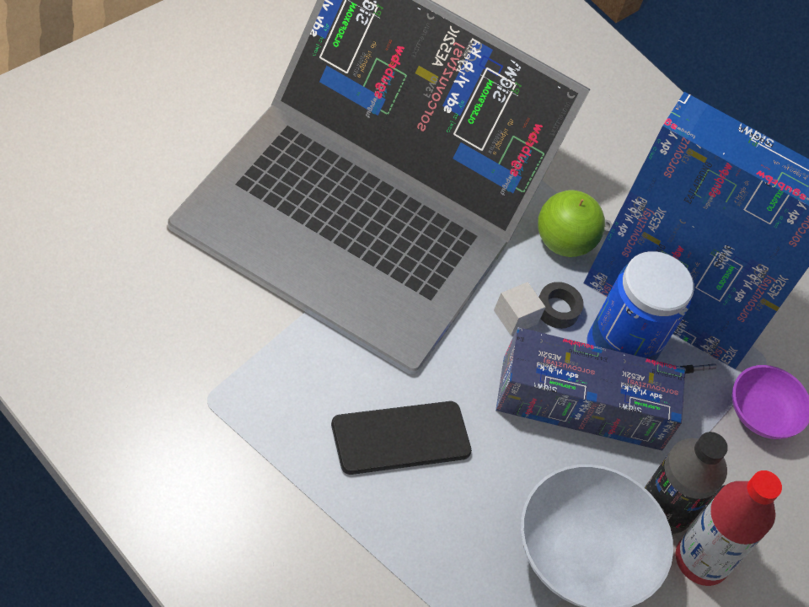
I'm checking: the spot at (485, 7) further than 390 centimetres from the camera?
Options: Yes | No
No
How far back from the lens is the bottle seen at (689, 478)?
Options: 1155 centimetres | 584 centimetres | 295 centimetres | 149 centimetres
149 centimetres
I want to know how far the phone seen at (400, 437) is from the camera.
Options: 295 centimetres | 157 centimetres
157 centimetres
